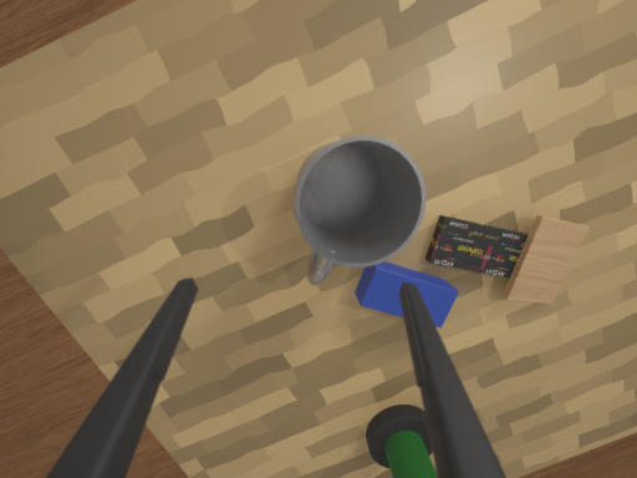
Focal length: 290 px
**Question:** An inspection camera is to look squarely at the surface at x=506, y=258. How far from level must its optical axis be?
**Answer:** 90°

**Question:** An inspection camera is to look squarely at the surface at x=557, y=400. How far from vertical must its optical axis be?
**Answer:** 0°

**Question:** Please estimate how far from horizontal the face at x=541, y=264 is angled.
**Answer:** 11°

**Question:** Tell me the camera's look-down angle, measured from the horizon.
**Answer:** 73°

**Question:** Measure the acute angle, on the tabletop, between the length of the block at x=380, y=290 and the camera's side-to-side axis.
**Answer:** 19°

